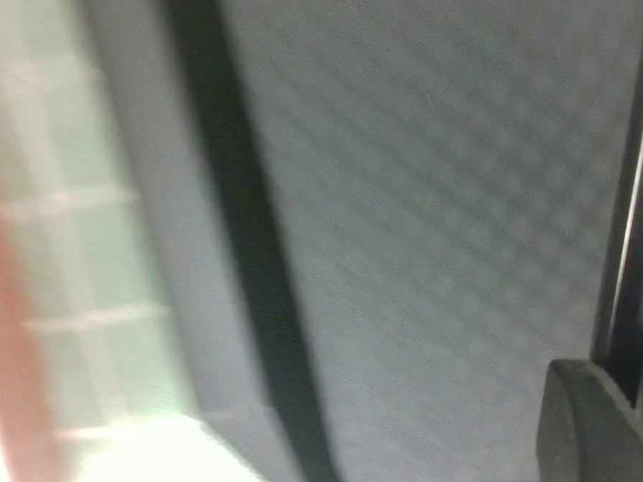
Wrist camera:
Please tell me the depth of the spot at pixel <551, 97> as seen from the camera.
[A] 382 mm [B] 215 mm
B
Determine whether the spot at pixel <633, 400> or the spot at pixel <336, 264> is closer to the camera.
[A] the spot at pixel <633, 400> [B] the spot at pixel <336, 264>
A
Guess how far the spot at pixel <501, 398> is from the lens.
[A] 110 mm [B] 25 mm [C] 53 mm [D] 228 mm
D
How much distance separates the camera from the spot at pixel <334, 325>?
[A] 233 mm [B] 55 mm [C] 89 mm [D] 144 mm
A
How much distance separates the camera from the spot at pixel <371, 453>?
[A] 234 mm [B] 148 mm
A
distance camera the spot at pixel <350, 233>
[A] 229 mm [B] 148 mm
A
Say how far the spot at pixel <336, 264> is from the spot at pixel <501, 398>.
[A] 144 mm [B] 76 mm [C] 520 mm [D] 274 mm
B
